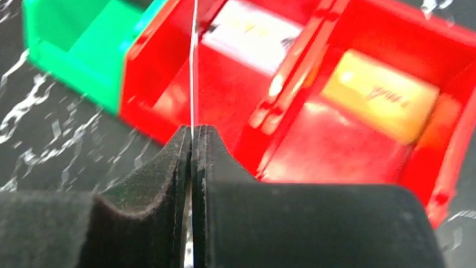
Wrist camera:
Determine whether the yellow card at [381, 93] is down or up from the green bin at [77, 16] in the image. Down
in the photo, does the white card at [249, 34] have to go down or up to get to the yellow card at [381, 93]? Down
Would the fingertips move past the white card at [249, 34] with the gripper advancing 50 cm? Yep
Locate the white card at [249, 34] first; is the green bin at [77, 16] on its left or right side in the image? Left
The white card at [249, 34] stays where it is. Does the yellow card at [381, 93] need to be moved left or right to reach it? Left
